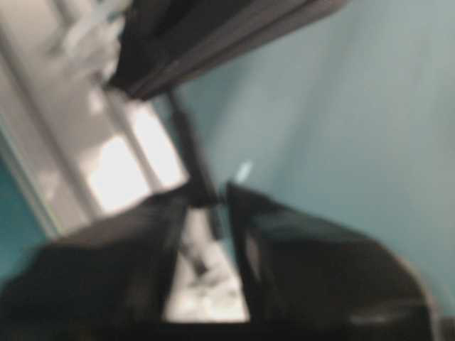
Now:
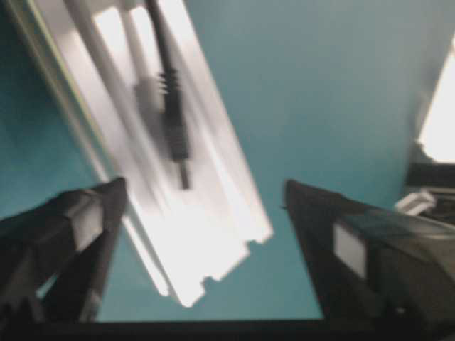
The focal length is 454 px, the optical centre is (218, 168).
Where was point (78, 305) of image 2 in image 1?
on the gripper
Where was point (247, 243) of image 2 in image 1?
out of view
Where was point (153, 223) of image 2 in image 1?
out of view
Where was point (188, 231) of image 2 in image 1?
out of view
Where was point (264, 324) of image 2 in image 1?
on the gripper
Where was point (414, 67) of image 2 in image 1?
out of view
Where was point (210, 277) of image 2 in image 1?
out of view
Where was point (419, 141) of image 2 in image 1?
out of view
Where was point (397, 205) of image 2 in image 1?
out of view
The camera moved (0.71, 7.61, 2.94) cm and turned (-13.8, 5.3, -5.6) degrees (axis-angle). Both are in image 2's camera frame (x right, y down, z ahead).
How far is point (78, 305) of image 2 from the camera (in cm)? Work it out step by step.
Match in image 1: it moves with the camera, so can't triangulate
Depth ~ 12.2 cm
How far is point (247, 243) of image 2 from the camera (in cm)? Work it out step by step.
Match in image 1: out of view, so can't triangulate
Depth ~ 25.3 cm
